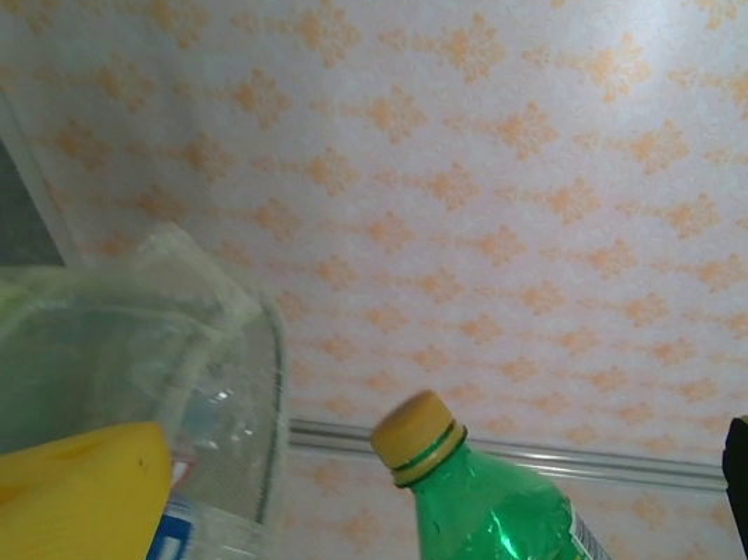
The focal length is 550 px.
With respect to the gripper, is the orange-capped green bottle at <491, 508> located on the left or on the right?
right
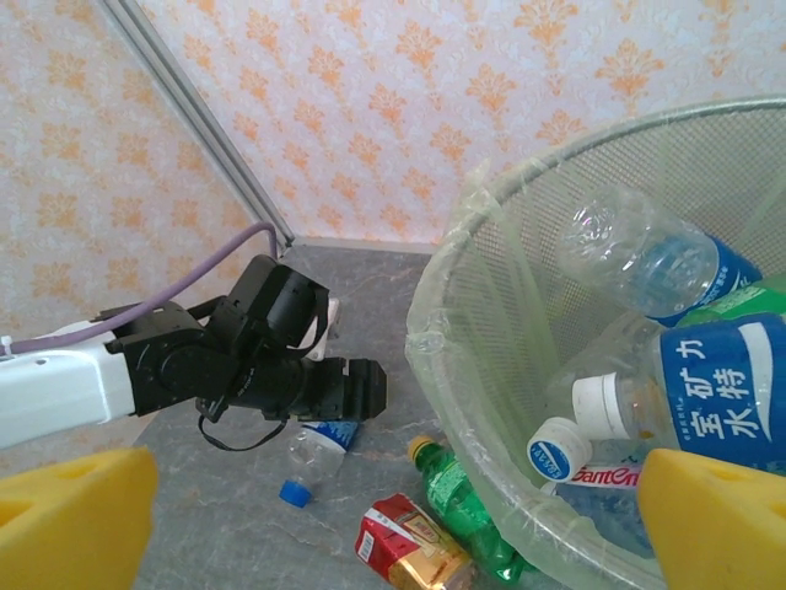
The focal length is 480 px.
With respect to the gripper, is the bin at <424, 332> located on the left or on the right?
right
